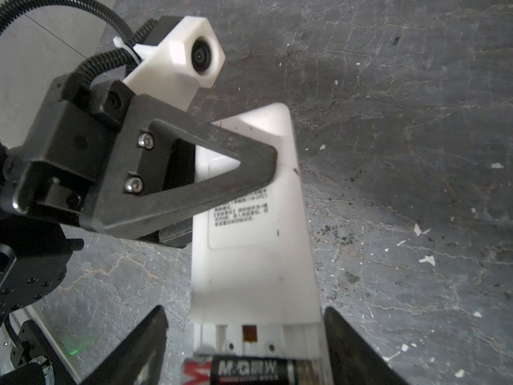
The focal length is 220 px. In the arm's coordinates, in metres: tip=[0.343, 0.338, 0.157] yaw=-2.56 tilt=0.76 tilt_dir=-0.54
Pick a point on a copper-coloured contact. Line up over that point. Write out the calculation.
Copper-coloured contact: pixel (248, 333)
Spot straight below the gripper: (242, 316)
Gap right in the image ≈ 0.008 m
Gap up in the image ≈ -0.001 m
Image right, in the arm's axes = (cos(yaw), sin(yaw)) = (cos(-2.56), sin(-2.56)) = (-0.836, -0.549)
Image up, in the arm's axes = (-sin(yaw), cos(yaw)) = (0.549, -0.836)
Move = gap right × image right + gap up × image up = 0.008 × (-0.836, -0.549) + (-0.001) × (0.549, -0.836) = (-0.007, -0.004) m
Target = tip + move = (0.343, 0.338) + (-0.007, -0.004) = (0.336, 0.334) m
Distance to move = √((-0.007)² + (-0.004)²) = 0.008 m
Lined up already (within 0.02 m)? 0.008 < 0.02, so yes
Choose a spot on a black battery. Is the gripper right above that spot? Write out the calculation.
Black battery: pixel (250, 370)
Spot straight below the gripper: (242, 316)
Gap right in the image ≈ 0.009 m
Gap up in the image ≈ -0.010 m
Image right, in the arm's axes = (cos(yaw), sin(yaw)) = (cos(-2.56), sin(-2.56)) = (-0.836, -0.549)
Image up, in the arm's axes = (-sin(yaw), cos(yaw)) = (0.549, -0.836)
Move = gap right × image right + gap up × image up = 0.009 × (-0.836, -0.549) + (-0.010) × (0.549, -0.836) = (-0.013, 0.003) m
Target = tip + move = (0.343, 0.338) + (-0.013, 0.003) = (0.330, 0.341) m
Distance to move = √((-0.013)² + 0.003²) = 0.013 m
Lined up (within 0.02 m)? 0.013 < 0.02, so yes
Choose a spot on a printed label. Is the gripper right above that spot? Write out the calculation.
Printed label: pixel (239, 213)
Spot straight below the gripper: (242, 316)
Gap right in the image ≈ 0.002 m
Gap up in the image ≈ 0.042 m
Image right, in the arm's axes = (cos(yaw), sin(yaw)) = (cos(-2.56), sin(-2.56)) = (-0.836, -0.549)
Image up, in the arm's axes = (-sin(yaw), cos(yaw)) = (0.549, -0.836)
Move = gap right × image right + gap up × image up = 0.002 × (-0.836, -0.549) + 0.042 × (0.549, -0.836) = (0.021, -0.036) m
Target = tip + move = (0.343, 0.338) + (0.021, -0.036) = (0.364, 0.302) m
Distance to move = √(0.021² + (-0.036)²) = 0.042 m
Lined up (within 0.02 m)? 0.042 ≥ 0.02, so no
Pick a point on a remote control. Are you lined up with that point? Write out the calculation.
Remote control: pixel (250, 266)
Spot straight below the gripper: (242, 316)
Gap right in the image ≈ 0.008 m
Gap up in the image ≈ 0.021 m
Image right, in the arm's axes = (cos(yaw), sin(yaw)) = (cos(-2.56), sin(-2.56)) = (-0.836, -0.549)
Image up, in the arm's axes = (-sin(yaw), cos(yaw)) = (0.549, -0.836)
Move = gap right × image right + gap up × image up = 0.008 × (-0.836, -0.549) + 0.021 × (0.549, -0.836) = (0.005, -0.022) m
Target = tip + move = (0.343, 0.338) + (0.005, -0.022) = (0.348, 0.316) m
Distance to move = √(0.005² + (-0.022)²) = 0.023 m
Lined up (within 0.02 m)? 0.023 ≥ 0.02, so no
